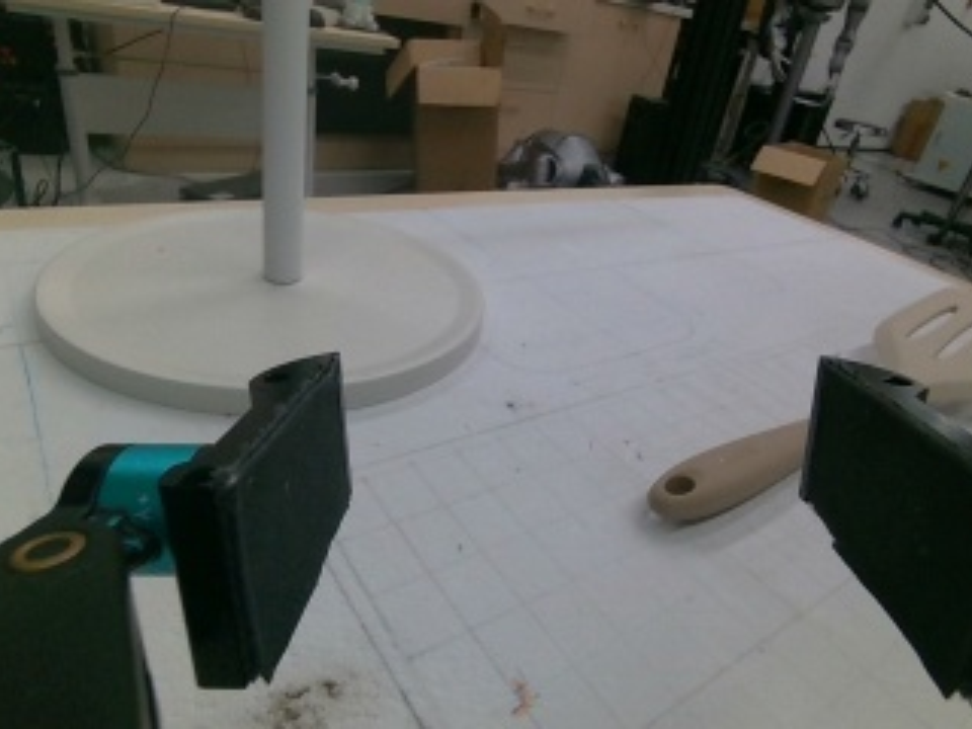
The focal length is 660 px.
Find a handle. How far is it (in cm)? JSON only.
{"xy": [724, 475], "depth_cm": 25.0}
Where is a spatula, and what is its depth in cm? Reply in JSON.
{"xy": [967, 341], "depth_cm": 38.6}
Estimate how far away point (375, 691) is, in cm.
17.0
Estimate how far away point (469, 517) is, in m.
0.23
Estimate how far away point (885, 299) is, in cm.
51.1
